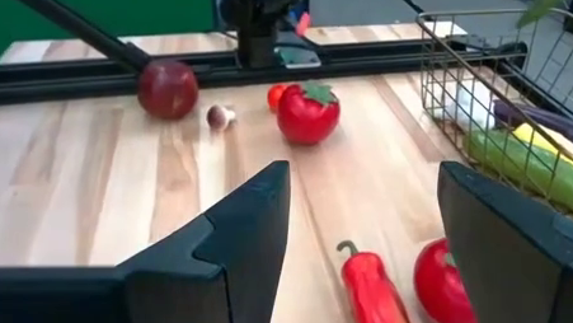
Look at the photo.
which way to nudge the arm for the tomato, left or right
left
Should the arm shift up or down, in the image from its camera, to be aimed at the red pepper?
down
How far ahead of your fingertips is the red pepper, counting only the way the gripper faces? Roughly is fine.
129 mm
